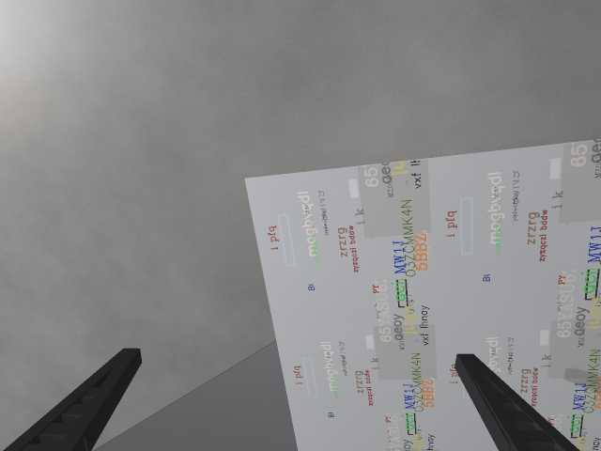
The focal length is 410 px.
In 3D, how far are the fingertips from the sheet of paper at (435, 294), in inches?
4.1
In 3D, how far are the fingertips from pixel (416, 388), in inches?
5.1
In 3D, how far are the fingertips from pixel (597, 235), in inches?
5.8
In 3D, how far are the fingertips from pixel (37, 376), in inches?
9.2
